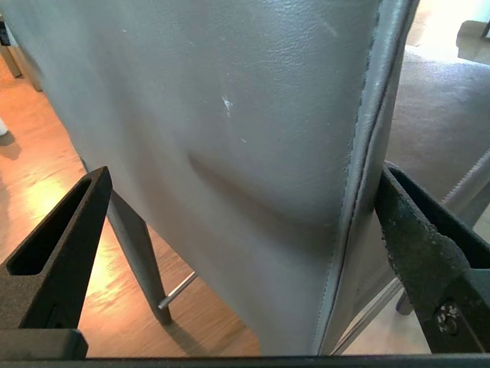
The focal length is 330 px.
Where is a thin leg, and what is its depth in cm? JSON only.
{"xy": [127, 224], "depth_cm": 52.2}
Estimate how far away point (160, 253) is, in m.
0.918
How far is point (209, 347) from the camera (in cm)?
72.5
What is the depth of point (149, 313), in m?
0.793
